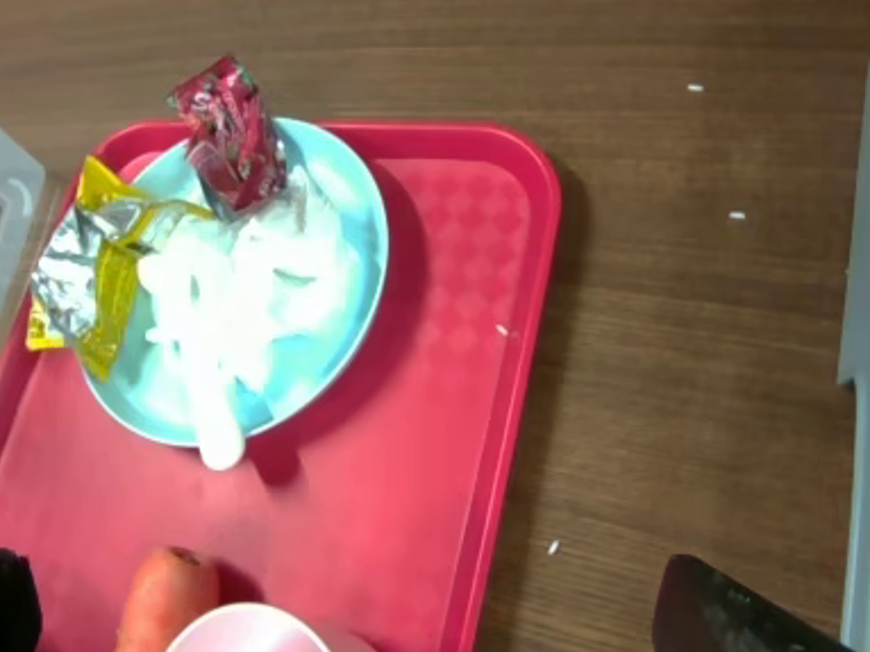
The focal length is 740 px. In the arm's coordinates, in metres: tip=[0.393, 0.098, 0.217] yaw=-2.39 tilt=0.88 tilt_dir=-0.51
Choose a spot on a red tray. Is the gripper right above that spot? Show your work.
Red tray: pixel (348, 523)
Where the gripper would land: (535, 617)
Error right in the picture ~ -0.078 m
Error up in the picture ~ 0.039 m
Picture right, in the arm's axes = (cos(yaw), sin(yaw)) = (cos(-2.39), sin(-2.39)) = (-0.731, -0.683)
Picture up, in the arm's axes = (-sin(yaw), cos(yaw)) = (0.683, -0.731)
Move = error right * picture right + error up * picture up = -0.078 * (-0.731, -0.683) + 0.039 * (0.683, -0.731) = (0.084, 0.025) m
New position = tip + move = (0.393, 0.098) + (0.084, 0.025) = (0.477, 0.123) m
Distance to move = sqrt(0.084**2 + 0.025**2) = 0.088 m
Lined up (within 0.02 m)? 0.088 >= 0.02, so no
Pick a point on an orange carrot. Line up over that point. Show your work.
Orange carrot: pixel (176, 580)
Where the gripper would land: (535, 617)
Error right in the picture ~ -0.145 m
Error up in the picture ~ 0.013 m
Picture right, in the arm's axes = (cos(yaw), sin(yaw)) = (cos(-2.39), sin(-2.39)) = (-0.731, -0.683)
Picture up, in the arm's axes = (-sin(yaw), cos(yaw)) = (0.683, -0.731)
Move = error right * picture right + error up * picture up = -0.145 * (-0.731, -0.683) + 0.013 * (0.683, -0.731) = (0.115, 0.090) m
New position = tip + move = (0.393, 0.098) + (0.115, 0.090) = (0.508, 0.188) m
Distance to move = sqrt(0.115**2 + 0.090**2) = 0.146 m
Lined up already (within 0.02 m)? 0.146 >= 0.02, so no
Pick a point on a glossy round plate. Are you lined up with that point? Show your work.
Glossy round plate: pixel (141, 391)
Where the gripper would land: (535, 617)
Error right in the picture ~ -0.194 m
Error up in the picture ~ 0.110 m
Picture right, in the arm's axes = (cos(yaw), sin(yaw)) = (cos(-2.39), sin(-2.39)) = (-0.731, -0.683)
Picture up, in the arm's axes = (-sin(yaw), cos(yaw)) = (0.683, -0.731)
Move = error right * picture right + error up * picture up = -0.194 * (-0.731, -0.683) + 0.110 * (0.683, -0.731) = (0.217, 0.052) m
New position = tip + move = (0.393, 0.098) + (0.217, 0.052) = (0.610, 0.150) m
Distance to move = sqrt(0.217**2 + 0.052**2) = 0.223 m
Lined up (within 0.02 m)? 0.223 >= 0.02, so no
